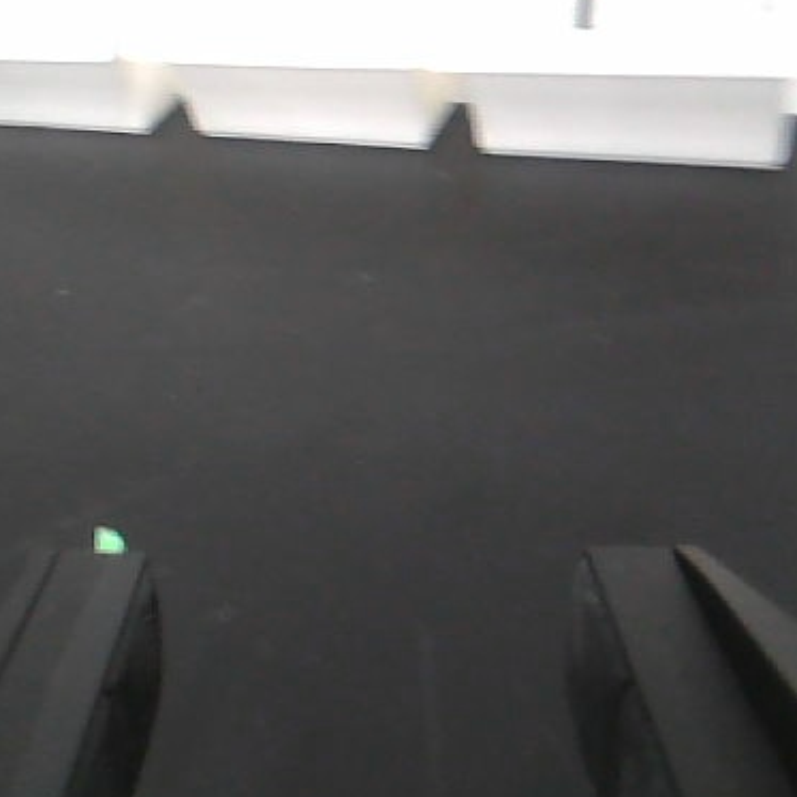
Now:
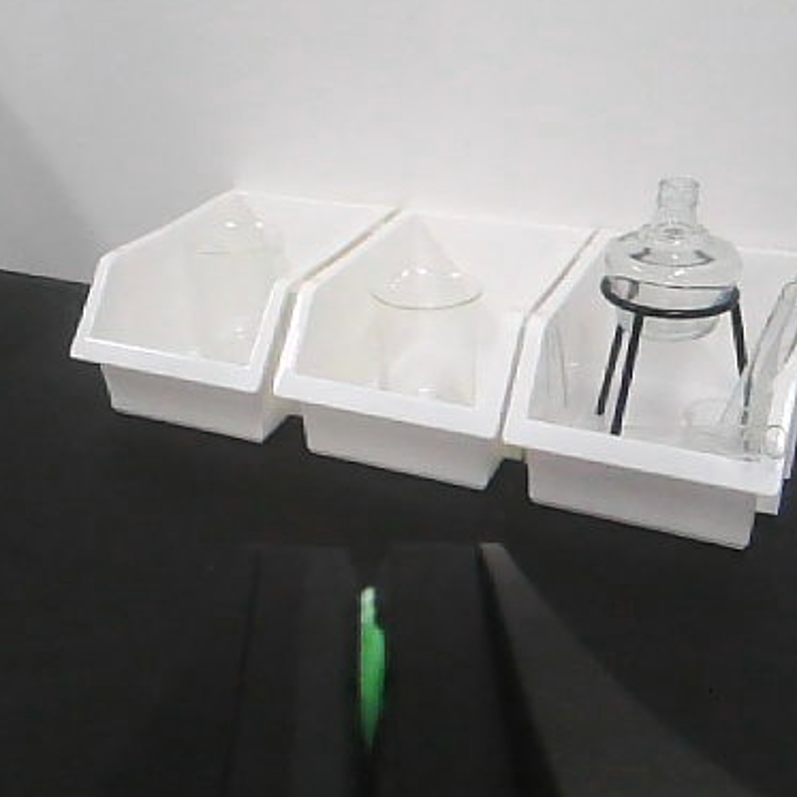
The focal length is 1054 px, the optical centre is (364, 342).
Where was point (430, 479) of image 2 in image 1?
[358, 145]
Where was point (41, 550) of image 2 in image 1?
out of view
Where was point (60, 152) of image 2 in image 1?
out of view
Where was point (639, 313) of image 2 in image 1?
out of view
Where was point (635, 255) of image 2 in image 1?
out of view
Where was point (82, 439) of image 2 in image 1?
out of view
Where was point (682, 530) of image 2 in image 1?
[690, 156]
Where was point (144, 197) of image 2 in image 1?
out of view
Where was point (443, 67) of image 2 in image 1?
out of view
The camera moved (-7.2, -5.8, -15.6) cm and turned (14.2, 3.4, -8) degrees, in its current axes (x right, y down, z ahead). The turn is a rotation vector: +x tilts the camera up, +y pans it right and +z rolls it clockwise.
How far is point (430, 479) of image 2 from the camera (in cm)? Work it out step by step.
Match in image 1: (358, 145)
Lens distortion: small
Corrected for the turn = (358, 145) rotated by (-14.2, -3.4, 8) degrees = (305, 404)
Shift in x = 305 - 430 = -125 px
Pixels from centre = 305 - 364 = -59 px
Depth = (focal length × move right - pixels from centre × move ahead) / shift = (1054 × (-7.2) - (-59) × (-15.6)) / (-125) = (-7588.8 - 920.4) / (-125) = -8509.2 / (-125) = 68.1 cm
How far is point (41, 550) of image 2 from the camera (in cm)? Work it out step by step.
Match in image 1: out of view, so can't triangulate
Estimated depth ≈ 61.9 cm
